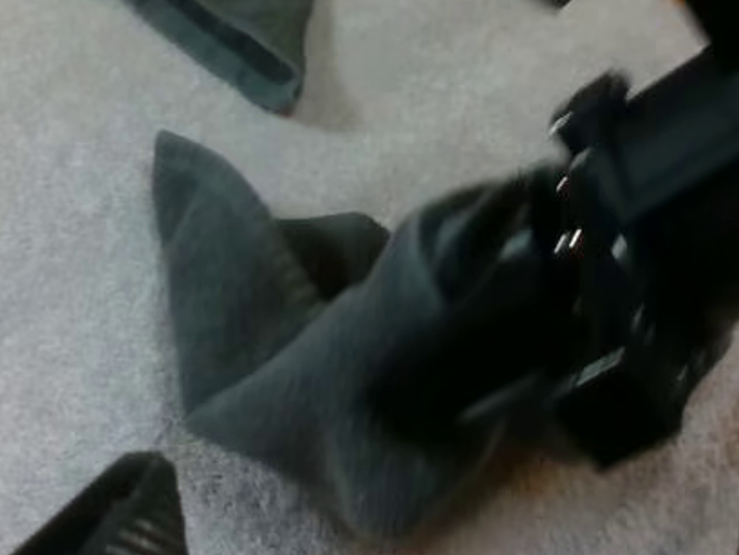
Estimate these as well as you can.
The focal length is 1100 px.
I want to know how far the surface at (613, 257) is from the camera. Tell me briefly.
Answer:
That's 25 cm.
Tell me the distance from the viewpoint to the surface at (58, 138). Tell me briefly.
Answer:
Looks like 55 cm.
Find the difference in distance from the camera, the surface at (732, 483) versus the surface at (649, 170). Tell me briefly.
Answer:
It's 22 cm deeper.
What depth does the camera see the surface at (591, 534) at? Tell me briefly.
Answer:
Estimated at 45 cm.
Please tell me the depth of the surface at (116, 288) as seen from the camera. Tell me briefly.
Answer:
Depth: 50 cm.
